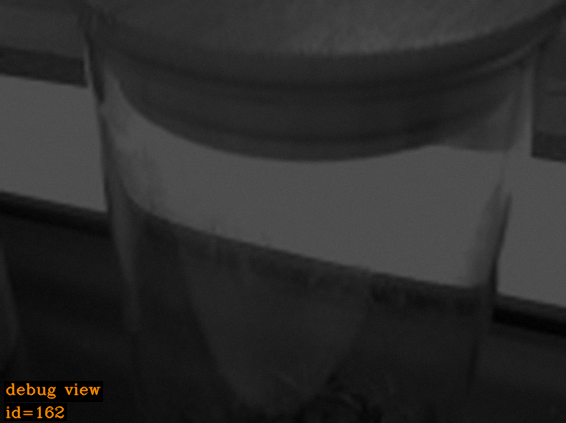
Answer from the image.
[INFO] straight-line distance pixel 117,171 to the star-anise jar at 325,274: 1.3 in
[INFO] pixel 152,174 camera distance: 4.3 in
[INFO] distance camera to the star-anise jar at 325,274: 4.5 in
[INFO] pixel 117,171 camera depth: 4.6 in
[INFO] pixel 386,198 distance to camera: 4.2 in
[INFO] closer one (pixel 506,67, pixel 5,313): pixel 506,67
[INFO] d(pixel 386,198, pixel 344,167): 0.3 in
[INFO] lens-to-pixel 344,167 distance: 4.0 in
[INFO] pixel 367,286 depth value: 4.6 in
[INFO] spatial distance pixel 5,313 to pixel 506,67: 7.5 in
